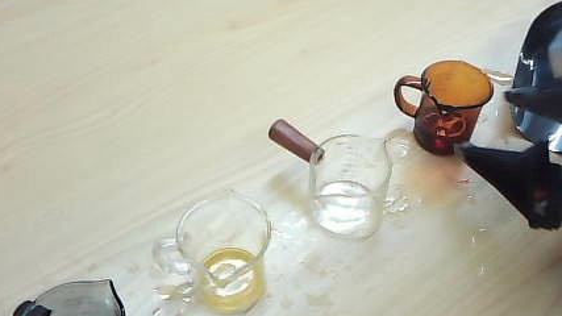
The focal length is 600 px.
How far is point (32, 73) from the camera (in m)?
0.560
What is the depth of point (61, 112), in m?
0.528
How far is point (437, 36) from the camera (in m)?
0.630
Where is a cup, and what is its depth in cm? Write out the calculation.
Pixel: (454, 88)
Endpoints: (414, 122), (488, 79)
Span in pixels = sqrt((488 - 414)**2 + (122 - 79)**2) = 86 px
True span ~ 6.9 cm
Depth = focal length * true span / span in pixels = 600 * 6.9 / 86 = 48.1 cm
